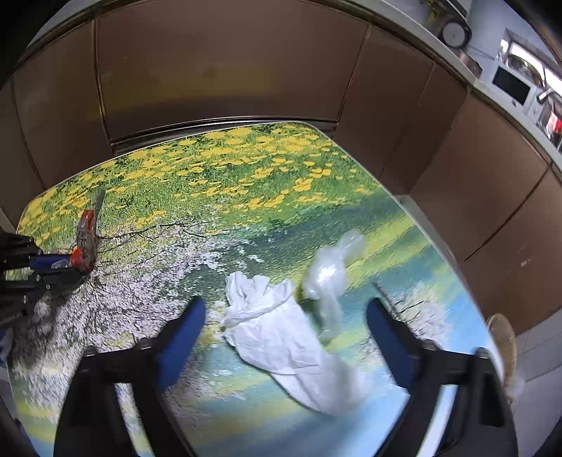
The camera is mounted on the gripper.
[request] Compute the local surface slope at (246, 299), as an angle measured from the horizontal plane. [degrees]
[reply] 22°.
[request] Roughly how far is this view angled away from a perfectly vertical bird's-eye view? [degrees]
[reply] 40°.
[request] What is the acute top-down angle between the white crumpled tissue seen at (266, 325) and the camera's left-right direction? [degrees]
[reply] 53°.
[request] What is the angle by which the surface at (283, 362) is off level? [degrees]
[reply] 31°.
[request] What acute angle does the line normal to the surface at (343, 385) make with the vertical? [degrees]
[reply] 1°.
